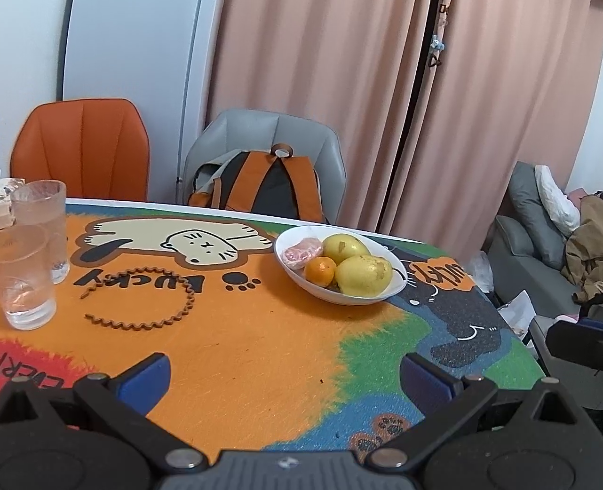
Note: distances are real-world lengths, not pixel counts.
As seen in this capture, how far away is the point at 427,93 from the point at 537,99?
844 mm

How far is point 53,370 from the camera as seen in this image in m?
0.269

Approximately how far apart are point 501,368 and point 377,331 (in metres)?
0.199

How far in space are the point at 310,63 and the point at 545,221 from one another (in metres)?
1.672

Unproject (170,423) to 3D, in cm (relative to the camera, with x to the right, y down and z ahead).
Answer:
(-11.5, 15.6, 26.3)

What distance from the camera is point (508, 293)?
181.9 centimetres

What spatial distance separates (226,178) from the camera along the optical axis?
2.987 ft

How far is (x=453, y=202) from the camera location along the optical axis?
1941mm

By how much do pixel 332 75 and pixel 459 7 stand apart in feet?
2.668

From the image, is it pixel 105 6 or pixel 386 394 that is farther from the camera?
pixel 105 6

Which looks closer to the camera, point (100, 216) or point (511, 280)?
point (100, 216)

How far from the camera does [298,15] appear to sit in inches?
54.46

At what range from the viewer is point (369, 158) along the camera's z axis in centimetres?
174.7

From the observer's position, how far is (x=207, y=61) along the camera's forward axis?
41.29 inches

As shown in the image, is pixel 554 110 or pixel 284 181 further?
pixel 554 110

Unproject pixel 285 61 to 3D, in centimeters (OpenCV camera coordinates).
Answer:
(-6.6, -86.9, 149.4)

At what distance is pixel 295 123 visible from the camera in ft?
3.427

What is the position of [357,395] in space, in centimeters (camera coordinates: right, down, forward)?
(6.0, 15.7, 34.1)

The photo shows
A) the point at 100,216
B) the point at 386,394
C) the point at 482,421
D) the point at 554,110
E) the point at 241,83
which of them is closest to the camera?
the point at 482,421

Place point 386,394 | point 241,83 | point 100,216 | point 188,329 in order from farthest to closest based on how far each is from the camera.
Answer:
point 241,83
point 100,216
point 188,329
point 386,394

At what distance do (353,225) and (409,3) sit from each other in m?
1.242

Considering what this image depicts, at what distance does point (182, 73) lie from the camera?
41.11 inches

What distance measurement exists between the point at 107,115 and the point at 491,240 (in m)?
2.281
